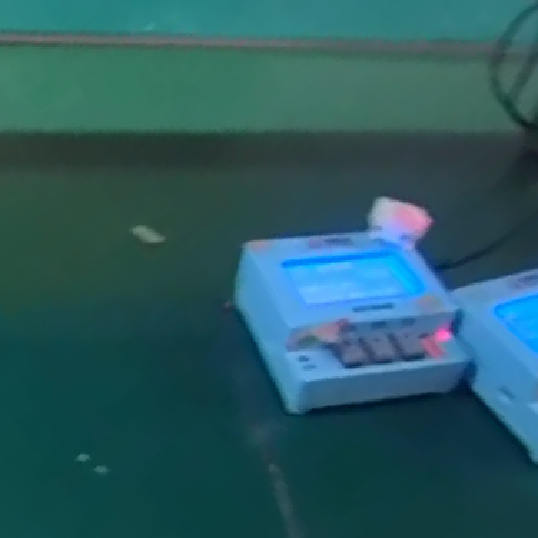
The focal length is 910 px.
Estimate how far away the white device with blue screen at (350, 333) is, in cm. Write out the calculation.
Edges: (235, 308), (457, 308)
Physical size ≈ 12.4 cm
Size in the image = 457 - 235 = 222 px
Distance = focal length × physical size / size in the image = 910 × 12.4 / 222 = 50.8 cm
